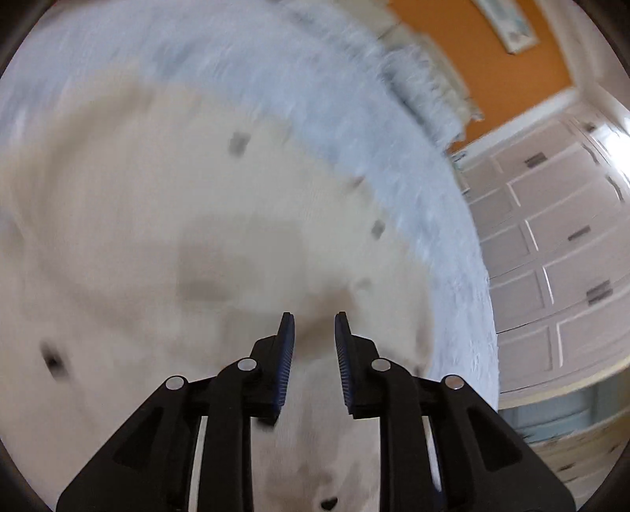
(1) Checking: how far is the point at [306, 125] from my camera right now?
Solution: around 33.1 cm
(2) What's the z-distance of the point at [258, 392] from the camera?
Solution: around 6.7 cm
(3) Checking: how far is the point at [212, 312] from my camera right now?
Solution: around 15.4 cm
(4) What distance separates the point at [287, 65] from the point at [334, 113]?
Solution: around 15.8 cm
